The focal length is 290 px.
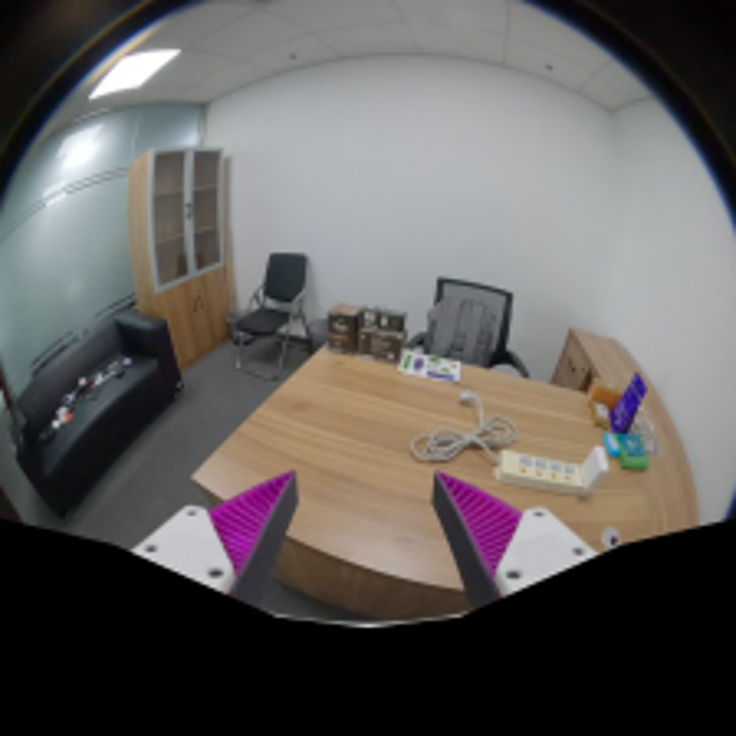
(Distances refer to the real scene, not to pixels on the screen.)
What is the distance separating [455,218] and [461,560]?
1.889 meters

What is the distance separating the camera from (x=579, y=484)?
471mm

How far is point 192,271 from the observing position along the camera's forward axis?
1.839 metres

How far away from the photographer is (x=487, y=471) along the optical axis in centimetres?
56.7

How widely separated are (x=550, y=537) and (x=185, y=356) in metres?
2.512

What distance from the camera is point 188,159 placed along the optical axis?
1.341m

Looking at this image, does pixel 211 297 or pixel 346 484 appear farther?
pixel 211 297

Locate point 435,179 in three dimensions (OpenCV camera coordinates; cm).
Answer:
(42.1, -118.4, 149.4)

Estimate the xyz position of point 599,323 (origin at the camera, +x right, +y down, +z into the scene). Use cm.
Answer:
(166.8, -31.3, 154.6)

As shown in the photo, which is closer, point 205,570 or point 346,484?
point 205,570

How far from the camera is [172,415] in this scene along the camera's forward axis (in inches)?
64.30

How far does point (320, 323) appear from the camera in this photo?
2.263m

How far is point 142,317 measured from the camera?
4.794 ft

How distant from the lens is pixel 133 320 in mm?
1440

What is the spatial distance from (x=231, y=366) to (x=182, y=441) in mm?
860

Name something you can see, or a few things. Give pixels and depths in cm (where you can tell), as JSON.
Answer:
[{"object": "black sofa", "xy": [93, 402]}, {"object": "white power strip", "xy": [550, 471], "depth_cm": 51.5}, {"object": "white cable", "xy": [471, 438]}, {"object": "wooden table", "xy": [363, 445], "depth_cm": 63.1}, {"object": "wooden cabinet", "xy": [185, 248], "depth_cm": 170.5}, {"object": "black office chair", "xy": [478, 320], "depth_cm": 127.2}]

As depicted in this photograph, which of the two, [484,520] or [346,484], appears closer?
[484,520]

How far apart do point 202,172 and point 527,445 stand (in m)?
2.564
